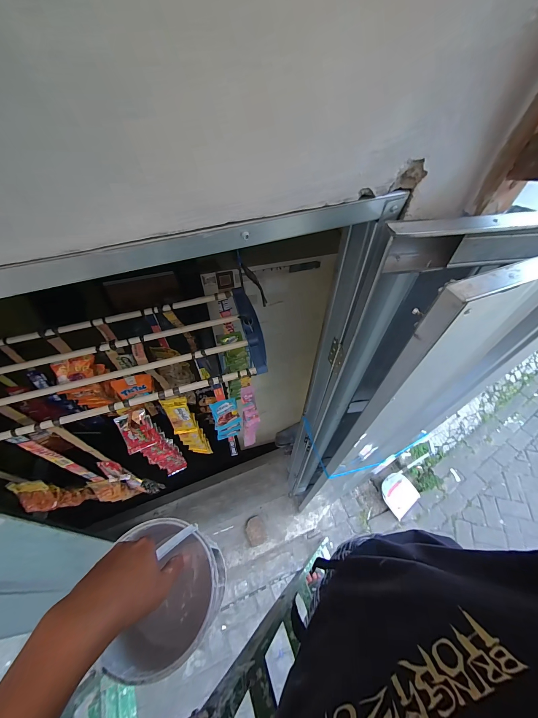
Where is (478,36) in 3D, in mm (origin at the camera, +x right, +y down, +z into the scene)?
(218, -335, 289)

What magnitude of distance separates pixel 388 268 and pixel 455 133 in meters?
0.186

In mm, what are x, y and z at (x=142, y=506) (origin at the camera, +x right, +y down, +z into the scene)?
(-817, 953, 1792)

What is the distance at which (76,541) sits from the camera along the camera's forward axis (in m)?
1.161

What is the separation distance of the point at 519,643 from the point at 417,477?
242.0cm

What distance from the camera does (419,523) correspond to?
2050mm

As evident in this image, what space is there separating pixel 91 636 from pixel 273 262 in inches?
35.06

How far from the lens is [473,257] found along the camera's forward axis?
44.8 cm

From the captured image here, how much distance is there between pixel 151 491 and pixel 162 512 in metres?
1.044

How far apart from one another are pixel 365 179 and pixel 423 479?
2531 mm

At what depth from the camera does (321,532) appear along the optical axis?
2.044 m

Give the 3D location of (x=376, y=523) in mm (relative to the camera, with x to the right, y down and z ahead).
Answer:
(807, 1234, 2083)

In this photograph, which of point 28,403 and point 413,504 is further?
point 413,504

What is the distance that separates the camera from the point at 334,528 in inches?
81.37

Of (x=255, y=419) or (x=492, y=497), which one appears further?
(x=492, y=497)

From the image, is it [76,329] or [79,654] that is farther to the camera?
[76,329]

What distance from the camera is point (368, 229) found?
1.457 feet

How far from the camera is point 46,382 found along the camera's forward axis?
793 mm

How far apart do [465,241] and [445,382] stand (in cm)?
30.1

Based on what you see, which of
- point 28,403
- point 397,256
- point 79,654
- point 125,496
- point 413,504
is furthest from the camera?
point 413,504

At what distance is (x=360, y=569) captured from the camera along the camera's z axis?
0.408m

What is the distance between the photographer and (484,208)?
1.370 feet

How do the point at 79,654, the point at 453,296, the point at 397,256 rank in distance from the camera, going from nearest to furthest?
the point at 79,654 < the point at 453,296 < the point at 397,256
